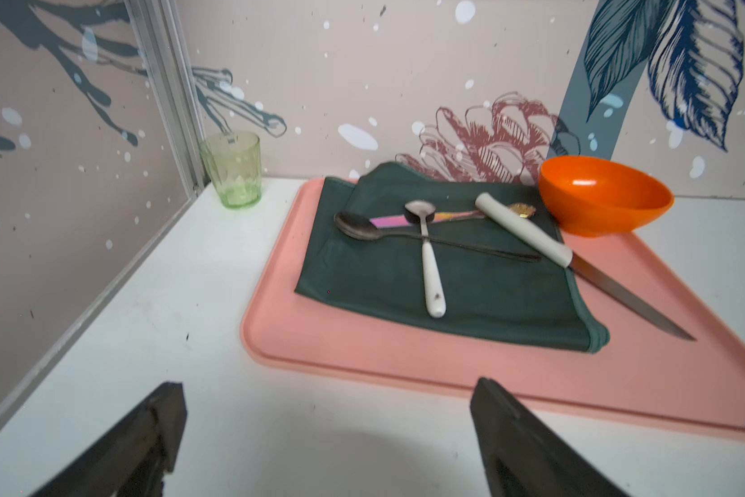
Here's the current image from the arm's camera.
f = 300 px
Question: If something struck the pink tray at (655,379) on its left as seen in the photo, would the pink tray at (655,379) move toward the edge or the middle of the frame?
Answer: the edge

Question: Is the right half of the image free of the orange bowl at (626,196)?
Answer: no

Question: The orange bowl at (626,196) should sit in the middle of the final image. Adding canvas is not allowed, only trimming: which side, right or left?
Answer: left

